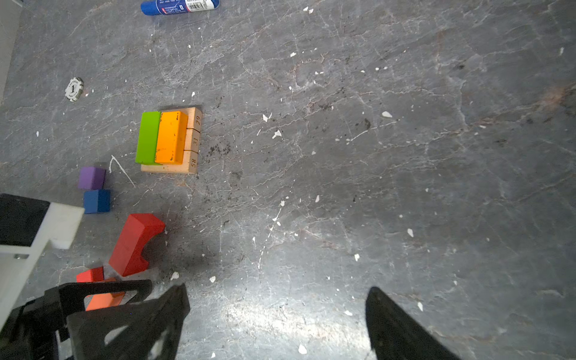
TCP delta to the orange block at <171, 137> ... Left by 4.6 inches, up by 0.9 inches, forward by 6.7 inches
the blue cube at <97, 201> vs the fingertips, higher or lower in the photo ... Higher
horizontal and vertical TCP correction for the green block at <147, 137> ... Left by 5.9 inches, up by 0.8 inches
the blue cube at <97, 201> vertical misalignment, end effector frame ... Down by 2.4 inches
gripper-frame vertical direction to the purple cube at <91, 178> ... Down
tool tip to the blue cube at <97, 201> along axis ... 6.9 inches
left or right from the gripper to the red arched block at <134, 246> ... Left
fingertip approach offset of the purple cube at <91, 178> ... 7.7 inches
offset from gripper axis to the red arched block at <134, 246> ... Left by 6.2 inches, down by 3.1 inches
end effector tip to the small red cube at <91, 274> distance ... 11.9 inches
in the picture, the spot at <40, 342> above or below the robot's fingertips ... Below
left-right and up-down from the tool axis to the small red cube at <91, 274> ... Left by 9.4 inches, down by 5.4 inches
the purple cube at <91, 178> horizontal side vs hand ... Left
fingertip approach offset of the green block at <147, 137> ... 7.1 inches
